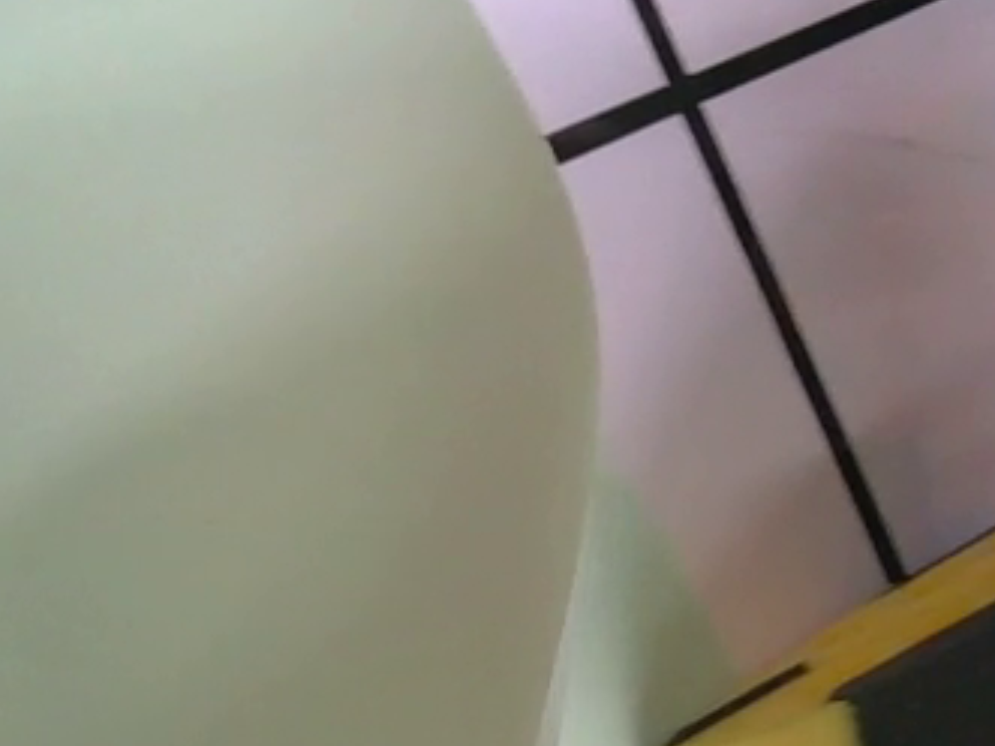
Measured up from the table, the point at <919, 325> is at 0.0cm.
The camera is 12.7cm above the table.
